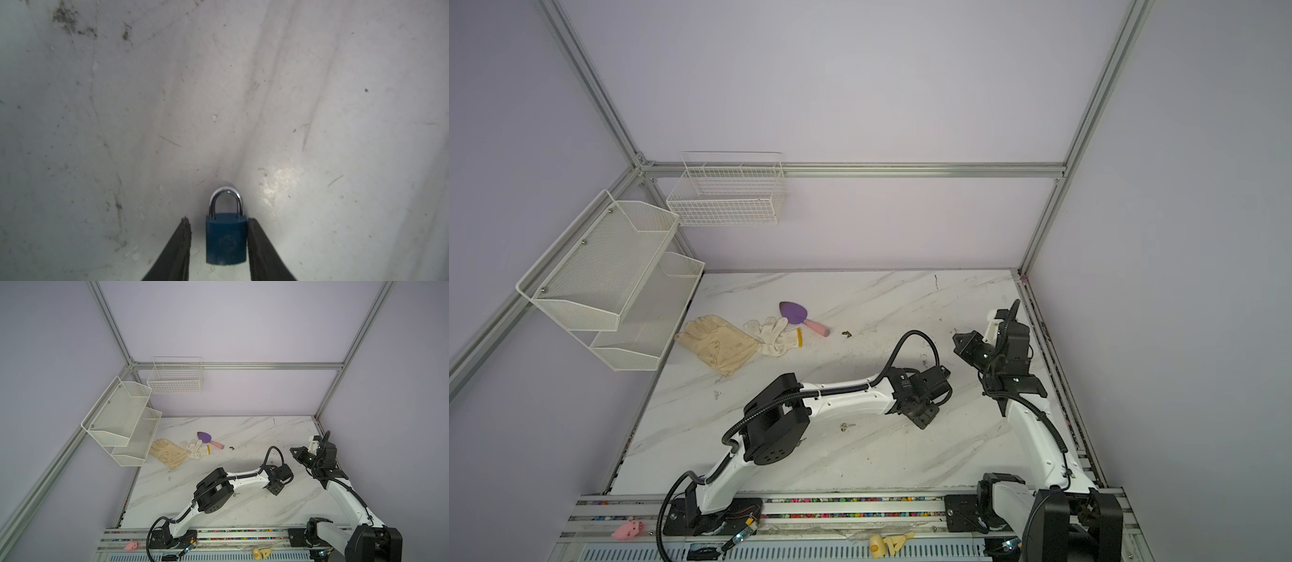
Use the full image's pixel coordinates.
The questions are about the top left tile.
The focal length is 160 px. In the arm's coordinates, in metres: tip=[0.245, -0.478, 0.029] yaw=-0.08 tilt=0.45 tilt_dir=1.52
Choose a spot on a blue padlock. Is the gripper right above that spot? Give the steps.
Blue padlock: pixel (225, 240)
Where the gripper would land: (219, 229)
Error right in the image ≈ 0.004 m
Error up in the image ≈ -0.005 m
Image right, in the arm's axes = (cos(yaw), sin(yaw)) = (cos(-0.08), sin(-0.08)) = (0.997, -0.080)
Image up, in the arm's axes = (-sin(yaw), cos(yaw)) = (0.080, 0.997)
Move = error right × image right + error up × image up = 0.004 × (0.997, -0.080) + (-0.005) × (0.080, 0.997) = (0.004, -0.005) m
New position = tip + move = (0.245, -0.478) + (0.004, -0.005) = (0.249, -0.483) m
Length of the move = √(0.004² + (-0.005)²) = 0.006 m
Lined up (within 0.02 m)? 0.006 < 0.02, so yes
